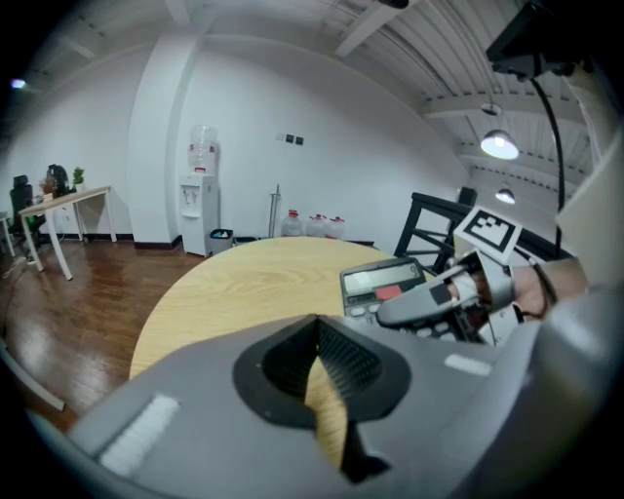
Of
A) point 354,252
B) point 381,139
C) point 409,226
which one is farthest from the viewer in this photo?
point 381,139

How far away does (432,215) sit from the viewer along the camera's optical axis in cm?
291.0

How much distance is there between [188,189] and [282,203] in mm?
996

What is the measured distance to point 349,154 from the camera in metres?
1.698

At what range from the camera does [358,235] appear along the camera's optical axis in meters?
2.305

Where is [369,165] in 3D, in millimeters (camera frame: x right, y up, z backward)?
(788, 1141, -1850)

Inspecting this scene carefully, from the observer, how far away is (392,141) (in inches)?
70.38

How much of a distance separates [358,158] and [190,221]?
6.868ft

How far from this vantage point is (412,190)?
2346 mm

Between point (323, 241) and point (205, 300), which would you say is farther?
point (323, 241)

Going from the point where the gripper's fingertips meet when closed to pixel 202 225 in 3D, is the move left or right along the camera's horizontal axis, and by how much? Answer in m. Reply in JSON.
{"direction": "left", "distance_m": 1.041}

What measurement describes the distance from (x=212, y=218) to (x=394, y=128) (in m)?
2.732

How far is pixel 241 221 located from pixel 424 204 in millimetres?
1742

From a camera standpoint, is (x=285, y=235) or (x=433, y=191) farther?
(x=433, y=191)

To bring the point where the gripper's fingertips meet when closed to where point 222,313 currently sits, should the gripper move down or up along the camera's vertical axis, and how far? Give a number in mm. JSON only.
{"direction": "down", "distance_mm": 26}

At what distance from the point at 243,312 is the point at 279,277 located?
0.289ft

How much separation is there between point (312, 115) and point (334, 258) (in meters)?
1.824

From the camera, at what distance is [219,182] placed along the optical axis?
1352 millimetres

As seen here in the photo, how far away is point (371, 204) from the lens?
2.143 m

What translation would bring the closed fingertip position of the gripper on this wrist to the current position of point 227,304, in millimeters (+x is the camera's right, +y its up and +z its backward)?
(-114, -19, -50)

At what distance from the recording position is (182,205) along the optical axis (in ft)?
3.549

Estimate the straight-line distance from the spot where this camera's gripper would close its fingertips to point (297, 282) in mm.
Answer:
130

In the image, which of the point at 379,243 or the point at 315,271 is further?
the point at 379,243

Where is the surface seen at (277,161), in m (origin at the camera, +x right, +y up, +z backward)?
(-0.397, 0.939, -1.474)

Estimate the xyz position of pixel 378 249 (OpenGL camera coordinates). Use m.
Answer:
(1.238, -0.061, -2.635)

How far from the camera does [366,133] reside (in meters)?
1.623

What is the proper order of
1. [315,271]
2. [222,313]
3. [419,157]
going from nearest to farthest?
[222,313], [315,271], [419,157]
